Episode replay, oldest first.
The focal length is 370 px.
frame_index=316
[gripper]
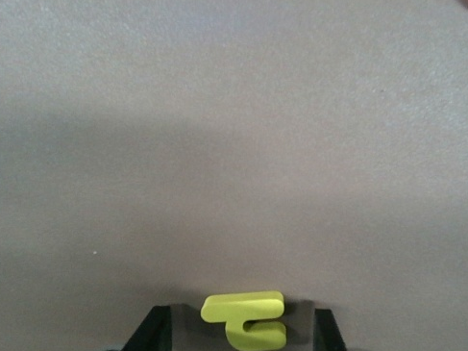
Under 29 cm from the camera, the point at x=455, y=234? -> yes
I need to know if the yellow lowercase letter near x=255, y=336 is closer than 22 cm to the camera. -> yes
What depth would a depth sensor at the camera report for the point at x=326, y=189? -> 14.5 cm
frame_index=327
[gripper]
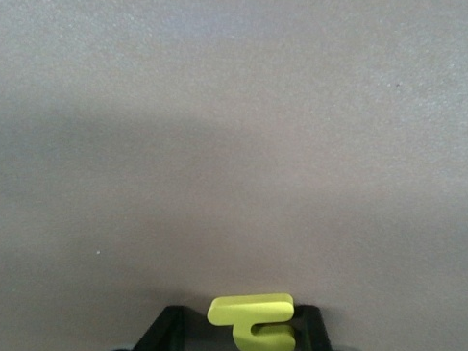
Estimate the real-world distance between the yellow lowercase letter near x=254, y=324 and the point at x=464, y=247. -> 8.9 cm
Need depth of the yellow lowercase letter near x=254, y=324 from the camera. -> 14.4 cm
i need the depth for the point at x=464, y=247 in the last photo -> 13.9 cm
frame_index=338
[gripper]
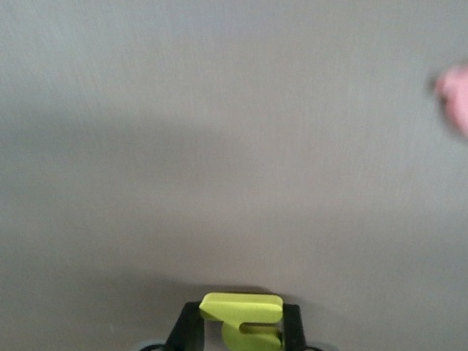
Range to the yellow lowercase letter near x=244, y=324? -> 15.4 cm
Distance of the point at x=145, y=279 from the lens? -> 16.5 cm
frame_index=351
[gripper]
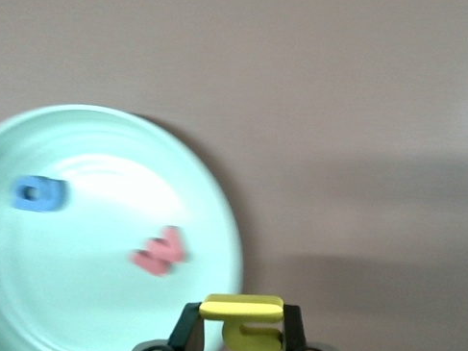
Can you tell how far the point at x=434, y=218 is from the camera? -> 23.8 cm
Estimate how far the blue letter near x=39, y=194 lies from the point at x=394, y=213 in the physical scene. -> 24.0 cm
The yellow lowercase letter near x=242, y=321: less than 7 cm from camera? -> no
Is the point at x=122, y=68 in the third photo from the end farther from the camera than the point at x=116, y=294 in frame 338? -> no
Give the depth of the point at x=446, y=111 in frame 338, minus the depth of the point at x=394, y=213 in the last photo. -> -9.1 cm
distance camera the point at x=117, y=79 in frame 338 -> 15.6 cm
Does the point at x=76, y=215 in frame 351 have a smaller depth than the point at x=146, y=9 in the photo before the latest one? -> no
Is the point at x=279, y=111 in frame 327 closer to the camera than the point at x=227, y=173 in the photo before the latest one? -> yes
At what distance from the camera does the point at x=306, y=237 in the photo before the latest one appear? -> 15.9 cm
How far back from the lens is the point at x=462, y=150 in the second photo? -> 13.3 cm
